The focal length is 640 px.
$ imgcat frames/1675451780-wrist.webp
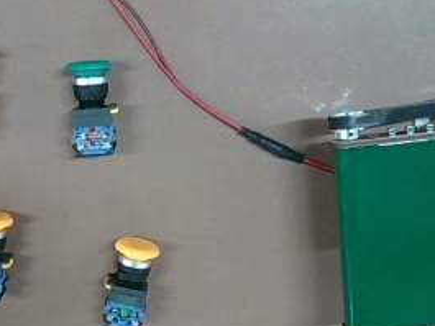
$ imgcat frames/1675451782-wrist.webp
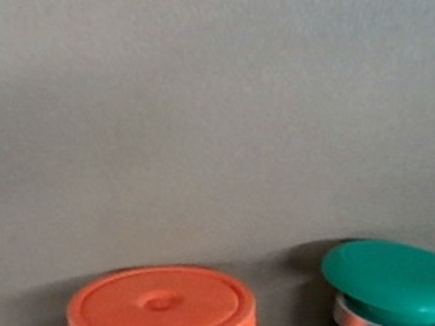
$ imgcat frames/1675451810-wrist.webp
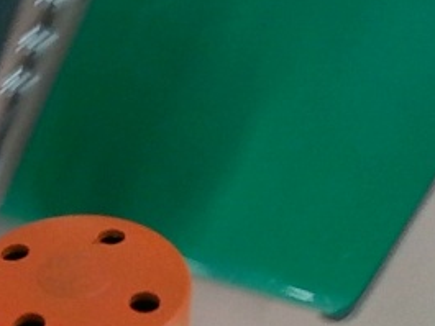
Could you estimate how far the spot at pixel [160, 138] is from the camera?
20.5 cm

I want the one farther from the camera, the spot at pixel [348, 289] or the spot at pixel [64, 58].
the spot at pixel [348, 289]

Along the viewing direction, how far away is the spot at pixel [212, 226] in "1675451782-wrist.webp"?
17.6 cm

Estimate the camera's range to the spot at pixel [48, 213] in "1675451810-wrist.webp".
20.0 cm

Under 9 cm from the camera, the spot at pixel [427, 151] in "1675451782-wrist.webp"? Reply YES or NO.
NO

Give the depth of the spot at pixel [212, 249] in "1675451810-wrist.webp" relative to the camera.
23.0 cm

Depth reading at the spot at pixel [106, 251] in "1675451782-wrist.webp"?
17.3 cm

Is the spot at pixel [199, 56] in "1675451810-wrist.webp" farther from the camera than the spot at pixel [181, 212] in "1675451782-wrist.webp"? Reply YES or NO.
YES

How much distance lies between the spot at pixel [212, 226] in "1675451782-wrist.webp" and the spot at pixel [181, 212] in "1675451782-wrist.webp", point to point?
1.0 cm

